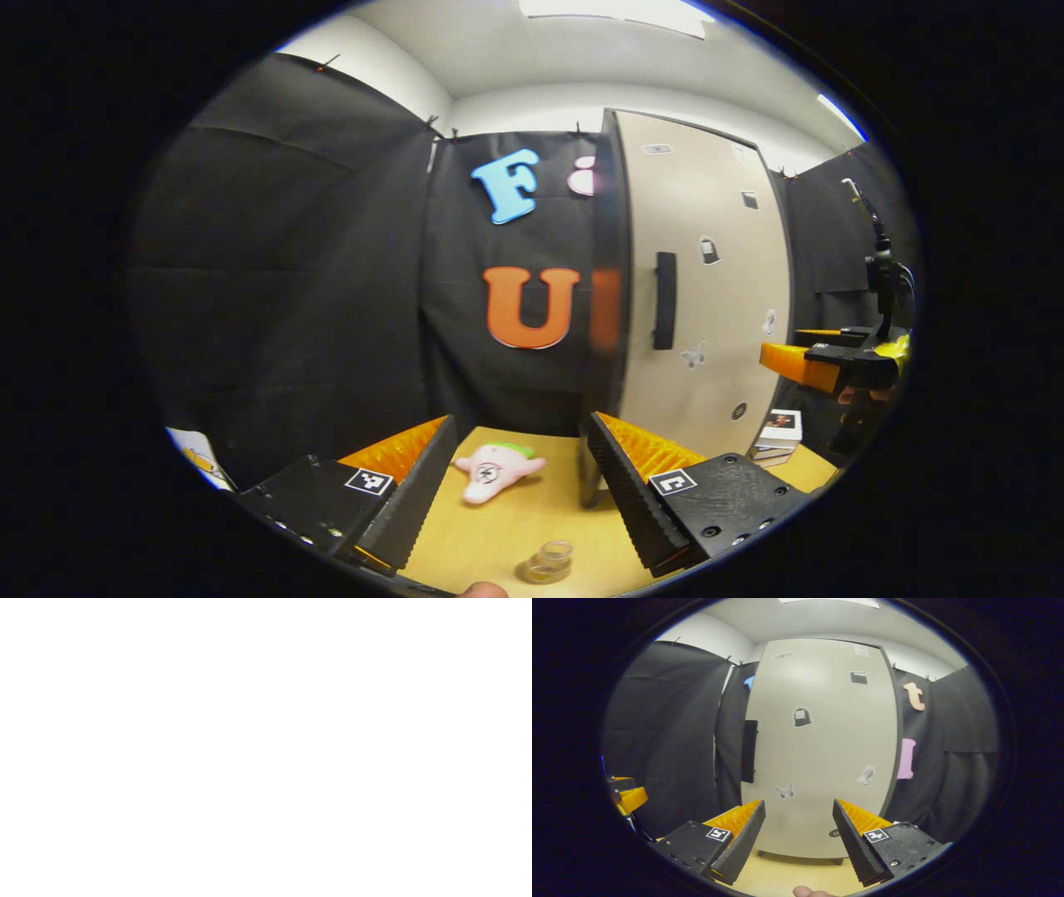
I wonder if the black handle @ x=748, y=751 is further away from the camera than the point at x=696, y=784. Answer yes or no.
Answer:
No.
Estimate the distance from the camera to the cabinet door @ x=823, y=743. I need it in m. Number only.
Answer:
0.246
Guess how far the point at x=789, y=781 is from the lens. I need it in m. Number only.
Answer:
0.260
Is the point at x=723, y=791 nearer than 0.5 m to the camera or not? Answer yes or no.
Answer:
No.
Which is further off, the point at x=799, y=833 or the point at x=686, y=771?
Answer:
point at x=686, y=771
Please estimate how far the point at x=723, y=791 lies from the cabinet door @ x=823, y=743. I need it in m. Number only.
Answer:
0.663
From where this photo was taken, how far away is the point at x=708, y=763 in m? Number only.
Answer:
0.606
